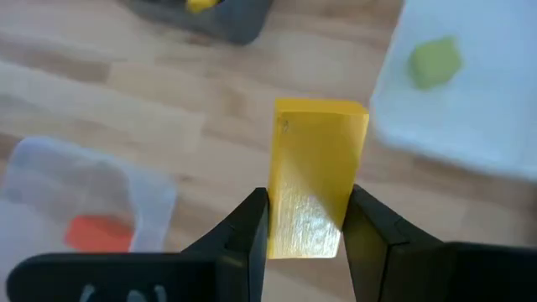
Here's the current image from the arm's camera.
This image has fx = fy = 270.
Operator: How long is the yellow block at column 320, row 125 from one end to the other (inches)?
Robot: ~2.3 in
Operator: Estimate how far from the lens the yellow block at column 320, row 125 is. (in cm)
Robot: ~8.3 cm
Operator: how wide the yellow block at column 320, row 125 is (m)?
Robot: ~0.027 m
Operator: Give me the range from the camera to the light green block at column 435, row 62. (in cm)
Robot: ~22.5 cm
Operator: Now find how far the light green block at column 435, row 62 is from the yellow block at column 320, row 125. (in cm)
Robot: ~19.9 cm
